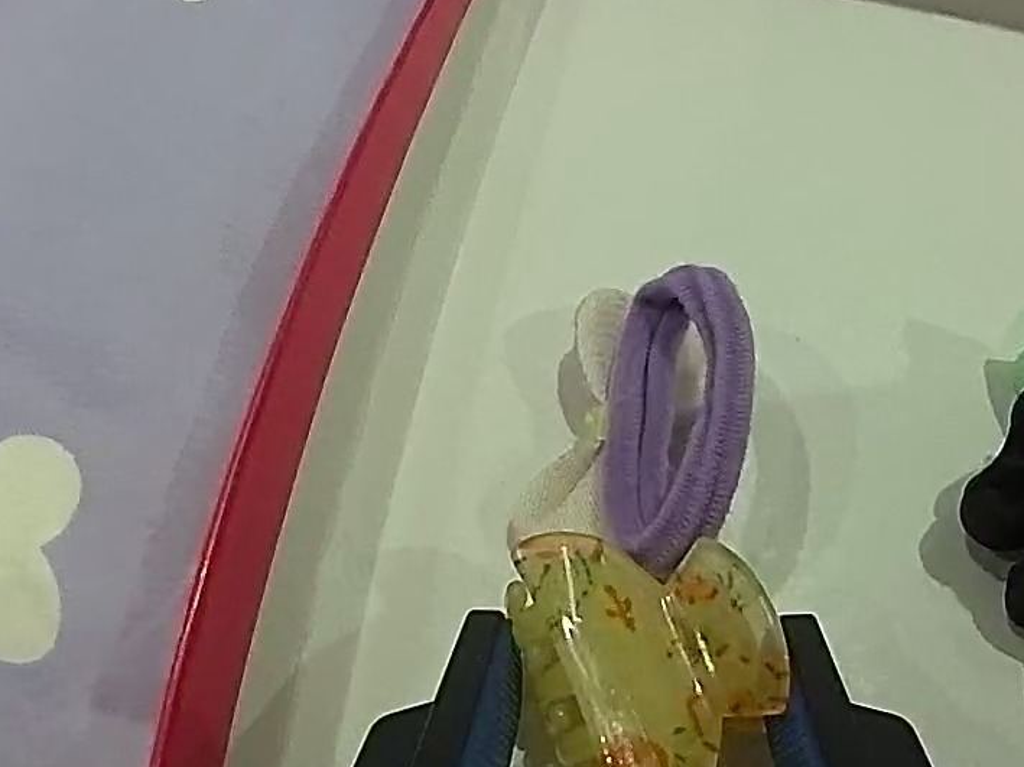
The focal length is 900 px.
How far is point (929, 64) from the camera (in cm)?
20.0
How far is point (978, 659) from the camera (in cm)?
13.3
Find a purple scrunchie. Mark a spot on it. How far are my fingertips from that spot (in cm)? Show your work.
Where the fingertips would meet: pixel (638, 647), depth ≈ 13.1 cm
Purple scrunchie: pixel (660, 510), depth ≈ 12.6 cm
Forward = object depth - fingertip depth = 12.6 - 13.1 = -0.5 cm
Right of the fingertips ≈ 0.3 cm
Down from the fingertips ≈ -2.1 cm
Straight-line distance = sqrt(forward^2 + right^2 + down^2) = sqrt((-0.5)^2 + 0.3^2 + (-2.1)^2) = 2.2 cm
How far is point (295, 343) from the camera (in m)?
0.128
